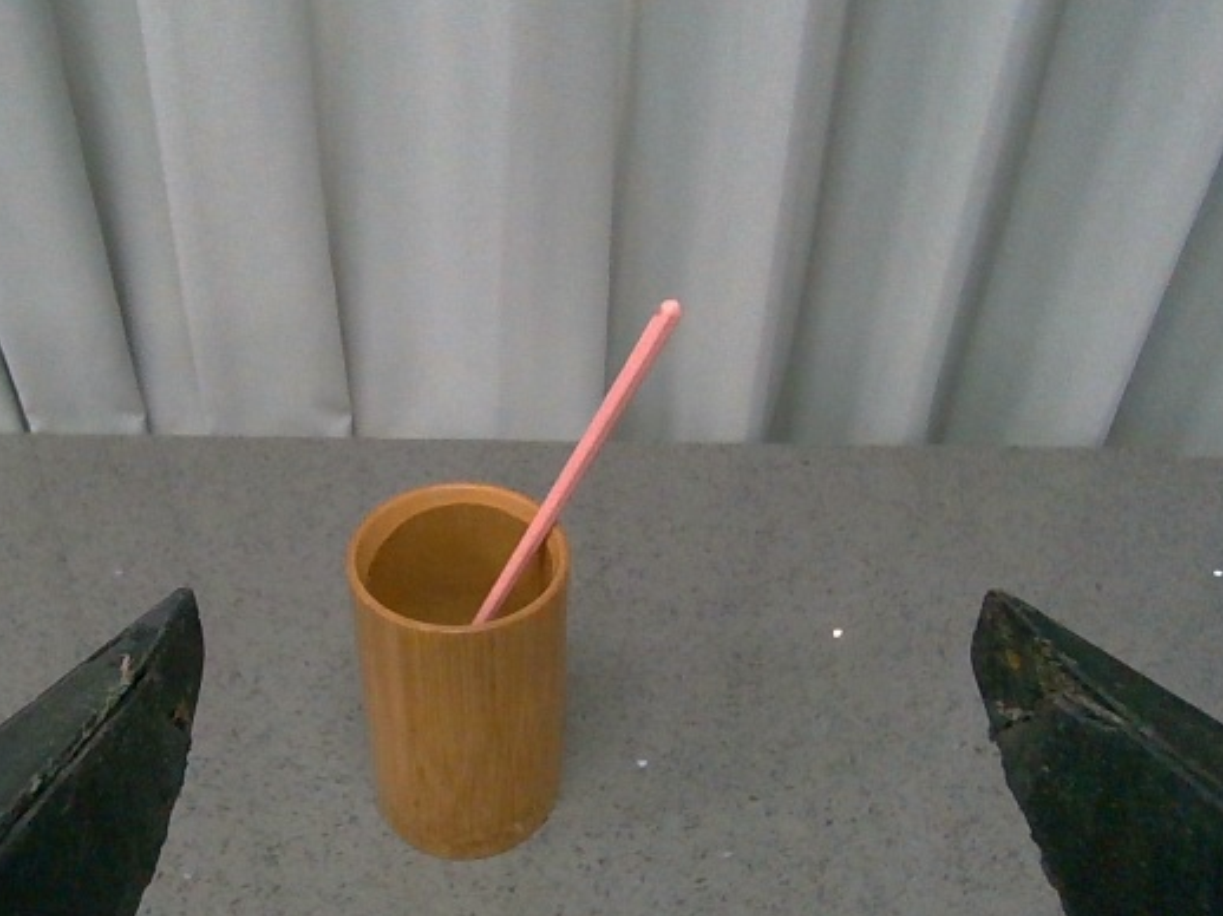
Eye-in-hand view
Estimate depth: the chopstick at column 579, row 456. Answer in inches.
13.5in.
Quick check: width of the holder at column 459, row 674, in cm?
7.6cm.
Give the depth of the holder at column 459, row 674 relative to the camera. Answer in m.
0.325m.
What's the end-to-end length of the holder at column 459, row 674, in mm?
150mm.
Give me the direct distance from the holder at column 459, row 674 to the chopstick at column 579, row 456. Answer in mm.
88mm.
